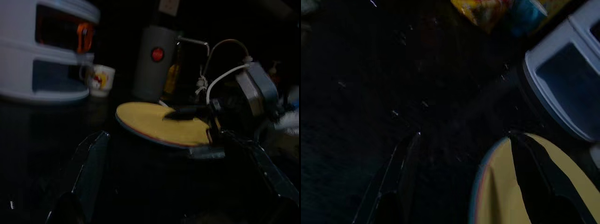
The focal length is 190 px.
**Question:** camera to point (x=159, y=71) distance pls
(in centimetres)
**Answer:** 64.8 centimeters

**Question:** Q: distance between point (x=14, y=173) and point (x=215, y=106) in centimetres?
**Answer:** 28.3 centimeters

**Question:** If I'm looking through this camera, how far away is point (x=215, y=106) in centimetres?
**Answer:** 31.0 centimeters

**Question:** Camera-to-point (x=141, y=131) range in centimetres?
**Answer:** 34.1 centimeters

**Question:** Please report the distance between the lens and point (x=163, y=62). (in centimetres)
**Answer:** 64.1 centimeters

**Question:** What distance is point (x=30, y=20) from the camera at in centimetres?
**Answer:** 35.3 centimeters

**Question:** What's the depth of point (x=14, y=173) in this frame in centimetres?
**Answer:** 20.2 centimeters

